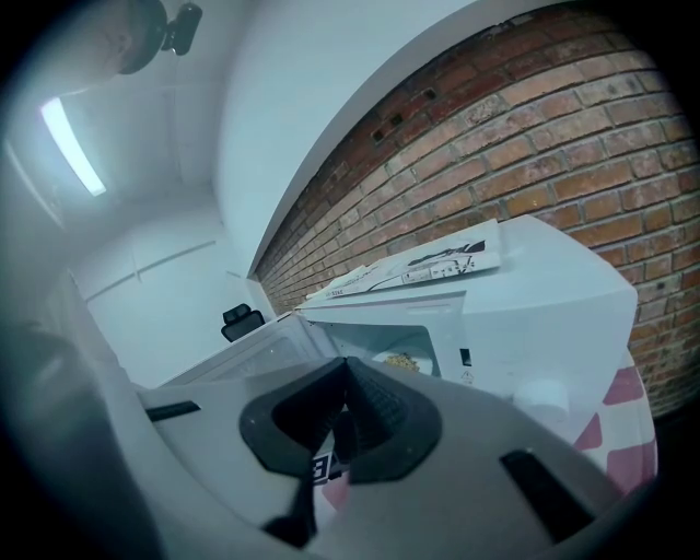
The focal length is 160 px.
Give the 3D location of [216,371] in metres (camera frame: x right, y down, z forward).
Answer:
(-0.256, 0.177, 0.237)

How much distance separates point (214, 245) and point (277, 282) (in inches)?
52.86

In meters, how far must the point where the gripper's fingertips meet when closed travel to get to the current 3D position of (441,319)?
0.085

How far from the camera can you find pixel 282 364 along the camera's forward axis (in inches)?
12.61

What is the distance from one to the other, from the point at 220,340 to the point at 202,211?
1869 mm

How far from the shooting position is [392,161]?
42.6 centimetres

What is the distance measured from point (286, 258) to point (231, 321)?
45.55 inches

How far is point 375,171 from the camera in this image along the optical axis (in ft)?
1.554

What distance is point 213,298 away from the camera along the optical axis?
1.839 metres

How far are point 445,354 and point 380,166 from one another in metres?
0.531

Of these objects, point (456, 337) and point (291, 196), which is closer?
point (456, 337)

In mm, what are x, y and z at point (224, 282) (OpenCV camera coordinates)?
(-1744, 63, 1958)

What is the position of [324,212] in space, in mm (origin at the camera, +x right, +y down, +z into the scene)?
(-123, -295, 713)

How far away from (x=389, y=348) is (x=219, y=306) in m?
2.381

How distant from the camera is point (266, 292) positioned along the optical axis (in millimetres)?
2126

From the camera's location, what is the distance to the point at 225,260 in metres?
2.006

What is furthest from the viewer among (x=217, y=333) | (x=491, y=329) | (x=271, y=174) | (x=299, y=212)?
(x=217, y=333)

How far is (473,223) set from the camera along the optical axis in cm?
35.3

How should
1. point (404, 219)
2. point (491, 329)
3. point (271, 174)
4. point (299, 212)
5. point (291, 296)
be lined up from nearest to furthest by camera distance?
point (491, 329), point (404, 219), point (271, 174), point (299, 212), point (291, 296)

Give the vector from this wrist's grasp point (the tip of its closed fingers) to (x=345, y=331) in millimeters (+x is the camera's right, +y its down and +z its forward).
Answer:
(-10, 93, 331)

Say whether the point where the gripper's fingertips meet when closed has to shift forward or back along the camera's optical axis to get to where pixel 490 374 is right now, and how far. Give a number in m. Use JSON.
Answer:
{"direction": "back", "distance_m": 0.027}

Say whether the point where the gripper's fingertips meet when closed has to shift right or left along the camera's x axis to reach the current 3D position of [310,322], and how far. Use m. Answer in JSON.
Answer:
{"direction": "left", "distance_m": 0.086}

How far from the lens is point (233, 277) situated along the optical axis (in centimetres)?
204.0

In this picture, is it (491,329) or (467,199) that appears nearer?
(491,329)

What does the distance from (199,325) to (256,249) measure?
1.555 metres

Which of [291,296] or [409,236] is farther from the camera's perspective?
[291,296]

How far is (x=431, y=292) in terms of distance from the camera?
0.124m
